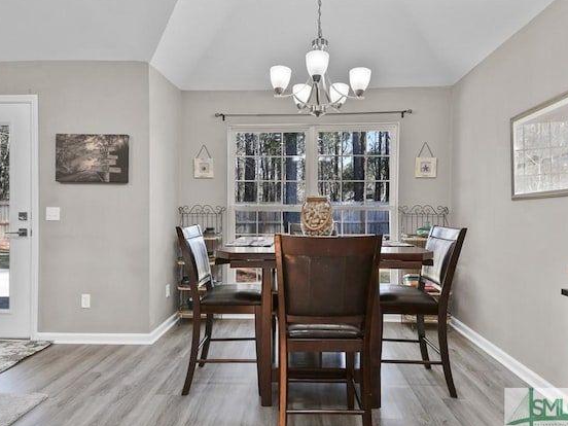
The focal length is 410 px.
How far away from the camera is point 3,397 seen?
2.37 m

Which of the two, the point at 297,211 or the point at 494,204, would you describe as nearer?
the point at 494,204

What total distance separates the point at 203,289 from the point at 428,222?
2388 millimetres

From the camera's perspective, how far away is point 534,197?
266 centimetres

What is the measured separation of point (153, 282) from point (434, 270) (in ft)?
7.58

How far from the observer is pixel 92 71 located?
11.3ft

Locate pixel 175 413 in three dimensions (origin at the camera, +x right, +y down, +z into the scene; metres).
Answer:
(-0.59, 1.09, 2.22)

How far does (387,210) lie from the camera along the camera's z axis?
4.30 metres

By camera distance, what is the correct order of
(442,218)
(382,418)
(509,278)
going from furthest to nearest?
(442,218) → (509,278) → (382,418)

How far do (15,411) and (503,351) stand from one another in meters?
3.20

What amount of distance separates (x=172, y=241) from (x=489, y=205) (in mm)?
2906

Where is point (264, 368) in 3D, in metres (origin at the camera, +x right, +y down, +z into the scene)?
(-0.11, 0.89, 2.33)

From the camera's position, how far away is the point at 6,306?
349 centimetres

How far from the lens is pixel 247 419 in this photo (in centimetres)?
216

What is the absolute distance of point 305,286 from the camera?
1.87 m

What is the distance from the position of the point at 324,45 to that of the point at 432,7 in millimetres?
1240

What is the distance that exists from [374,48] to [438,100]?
881mm

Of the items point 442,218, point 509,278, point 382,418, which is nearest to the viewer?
point 382,418

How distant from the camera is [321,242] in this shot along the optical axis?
5.97 feet

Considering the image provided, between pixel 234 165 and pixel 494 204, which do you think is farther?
pixel 234 165

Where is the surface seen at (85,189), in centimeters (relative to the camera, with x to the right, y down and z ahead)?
(-169, -20, 346)

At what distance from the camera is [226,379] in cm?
269

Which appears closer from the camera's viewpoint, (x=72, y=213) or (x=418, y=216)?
(x=72, y=213)
